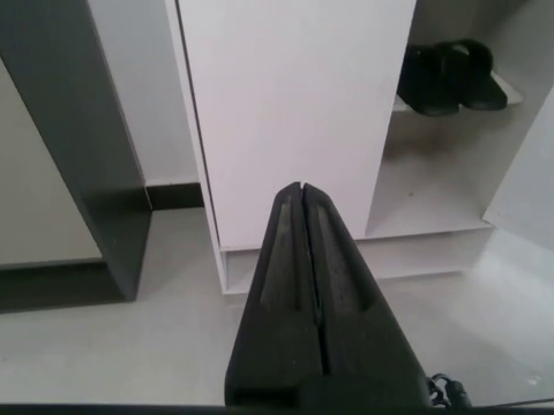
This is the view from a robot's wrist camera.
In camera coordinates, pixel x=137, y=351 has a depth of 0.634 m.
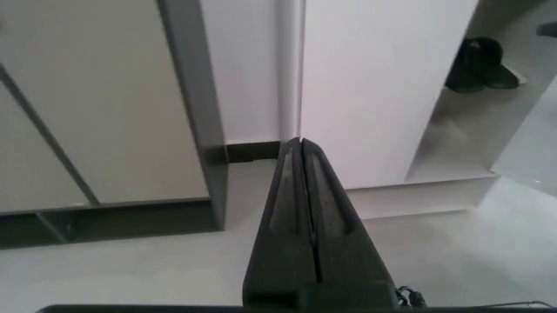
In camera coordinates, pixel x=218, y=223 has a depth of 0.670 m.
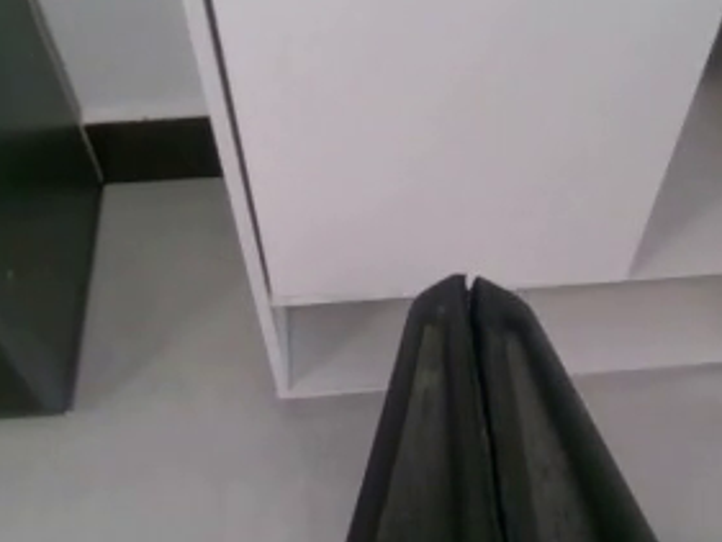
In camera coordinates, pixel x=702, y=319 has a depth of 0.664 m.
